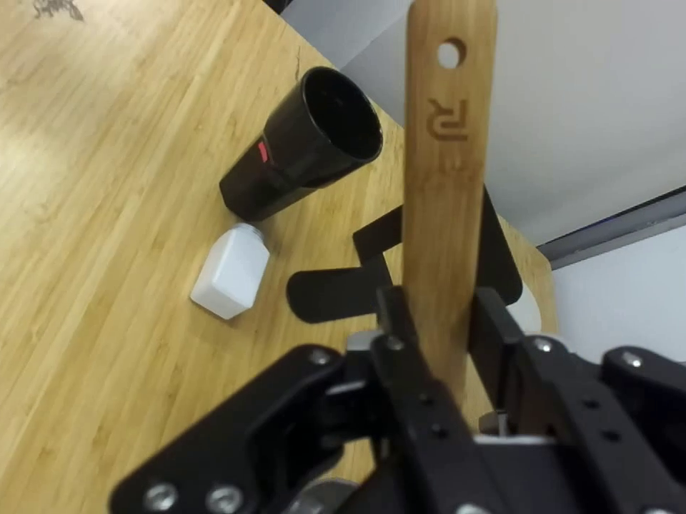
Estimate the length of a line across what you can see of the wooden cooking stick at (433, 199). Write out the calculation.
Real size ≈ 2.2 cm
Opposite edges: (404, 197), (482, 203)
Apparent size = √((482 - 404)² + (203 - 197)²) = 78 px
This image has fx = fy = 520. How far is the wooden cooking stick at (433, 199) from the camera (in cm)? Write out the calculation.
Distance = focal length × real size / apparent size = 520 × 2.2 / 78 = 14.7 cm
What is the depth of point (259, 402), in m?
0.103
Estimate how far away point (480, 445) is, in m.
0.094
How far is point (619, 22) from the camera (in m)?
0.663
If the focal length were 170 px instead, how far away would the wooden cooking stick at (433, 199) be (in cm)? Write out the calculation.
Distance = focal length × real size / apparent size = 170 × 2.2 / 78 = 4.8 cm
